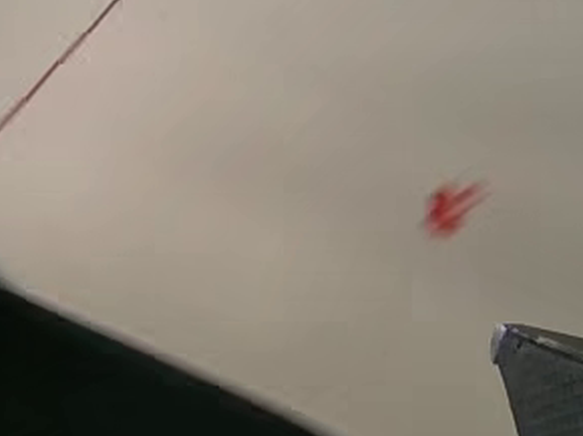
What distance is there between the surface at (417, 220) and the surface at (541, 412)? -> 8.6 cm
From the camera's point of view, which is nearer: the surface at (507, 358) or the surface at (19, 121)? -> the surface at (507, 358)
the surface at (417, 220) or the surface at (541, 412) nearer to camera -> the surface at (541, 412)
Report the point-to-point distance between the surface at (507, 358) and the surface at (19, 121). -> 17.4 cm
